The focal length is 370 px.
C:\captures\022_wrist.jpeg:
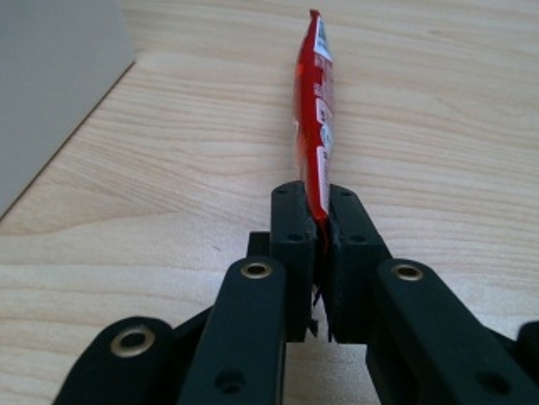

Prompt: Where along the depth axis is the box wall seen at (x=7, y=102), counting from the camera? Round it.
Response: Around 5 inches.

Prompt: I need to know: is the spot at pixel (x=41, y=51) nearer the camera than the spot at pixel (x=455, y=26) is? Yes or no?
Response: Yes.

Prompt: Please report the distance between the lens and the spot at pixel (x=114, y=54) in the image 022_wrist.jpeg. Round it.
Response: Around 7 inches.

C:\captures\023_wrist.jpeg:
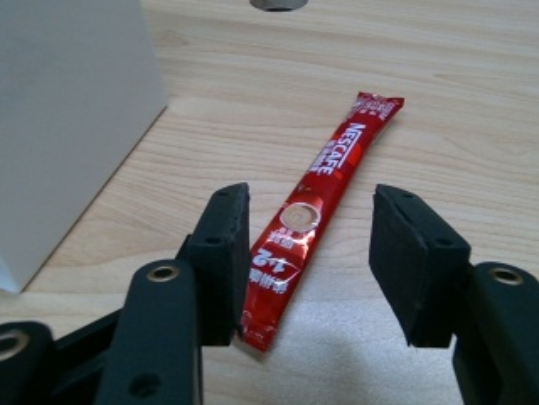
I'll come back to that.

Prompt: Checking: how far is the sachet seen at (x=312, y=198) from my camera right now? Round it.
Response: Around 6 inches.

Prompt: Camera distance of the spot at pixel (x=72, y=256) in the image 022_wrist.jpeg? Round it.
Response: Around 5 inches.

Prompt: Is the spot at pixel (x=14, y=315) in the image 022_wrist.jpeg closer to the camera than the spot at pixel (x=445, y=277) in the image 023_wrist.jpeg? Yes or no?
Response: No.

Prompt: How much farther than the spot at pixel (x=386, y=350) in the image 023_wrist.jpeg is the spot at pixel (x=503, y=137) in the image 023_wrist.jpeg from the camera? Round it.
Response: Around 3 inches.

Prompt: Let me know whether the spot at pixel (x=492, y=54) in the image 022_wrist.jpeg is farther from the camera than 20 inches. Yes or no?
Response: No.

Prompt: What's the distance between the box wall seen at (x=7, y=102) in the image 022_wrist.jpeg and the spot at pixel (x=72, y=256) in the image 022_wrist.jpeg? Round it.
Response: Around 2 inches.

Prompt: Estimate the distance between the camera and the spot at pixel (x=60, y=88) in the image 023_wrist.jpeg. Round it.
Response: Around 6 inches.

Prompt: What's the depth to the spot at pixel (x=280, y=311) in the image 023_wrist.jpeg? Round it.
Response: Around 5 inches.

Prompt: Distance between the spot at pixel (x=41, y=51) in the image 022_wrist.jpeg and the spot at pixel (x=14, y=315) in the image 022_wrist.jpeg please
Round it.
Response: Around 4 inches.

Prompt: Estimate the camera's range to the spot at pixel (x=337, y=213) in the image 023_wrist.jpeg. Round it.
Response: Around 6 inches.

